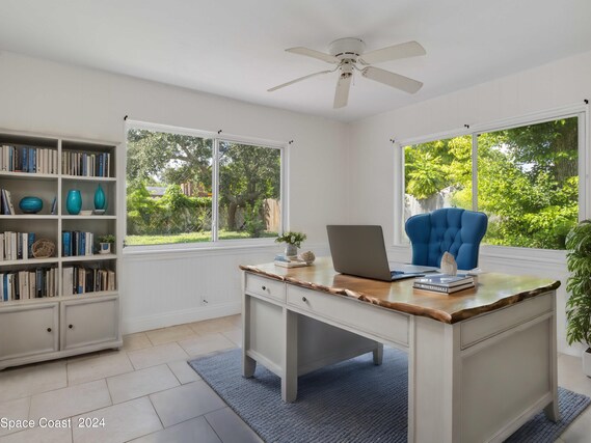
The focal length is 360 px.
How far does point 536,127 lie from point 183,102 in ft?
11.3

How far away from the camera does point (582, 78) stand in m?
2.95

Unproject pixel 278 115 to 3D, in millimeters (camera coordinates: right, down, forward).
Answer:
(-210, -1321, 4490)

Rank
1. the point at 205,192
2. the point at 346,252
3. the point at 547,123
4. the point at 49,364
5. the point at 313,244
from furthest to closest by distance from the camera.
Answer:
the point at 313,244
the point at 205,192
the point at 547,123
the point at 49,364
the point at 346,252

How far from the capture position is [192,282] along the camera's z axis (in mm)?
3870

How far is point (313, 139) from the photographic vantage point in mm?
4824

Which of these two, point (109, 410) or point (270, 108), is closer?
point (109, 410)

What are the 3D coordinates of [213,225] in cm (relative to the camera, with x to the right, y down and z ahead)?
(-94, 5, 409)

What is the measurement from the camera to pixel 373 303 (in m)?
1.56

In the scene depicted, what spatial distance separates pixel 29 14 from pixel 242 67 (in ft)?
5.02

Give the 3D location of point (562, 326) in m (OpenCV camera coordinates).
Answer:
(2.28, 0.90, 3.11)

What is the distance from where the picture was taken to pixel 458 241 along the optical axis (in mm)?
2535

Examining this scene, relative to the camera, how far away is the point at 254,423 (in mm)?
1981

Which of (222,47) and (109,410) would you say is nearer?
(109,410)

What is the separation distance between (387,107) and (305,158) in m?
1.19

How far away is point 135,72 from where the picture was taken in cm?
330

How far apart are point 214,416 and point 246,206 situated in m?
2.63

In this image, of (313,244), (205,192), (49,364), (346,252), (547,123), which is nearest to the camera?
(346,252)

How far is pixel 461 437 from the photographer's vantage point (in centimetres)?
140

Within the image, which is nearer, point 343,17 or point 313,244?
point 343,17

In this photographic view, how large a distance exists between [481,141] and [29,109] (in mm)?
4183

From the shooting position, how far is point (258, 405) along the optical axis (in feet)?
7.12

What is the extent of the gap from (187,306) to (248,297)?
1604 millimetres
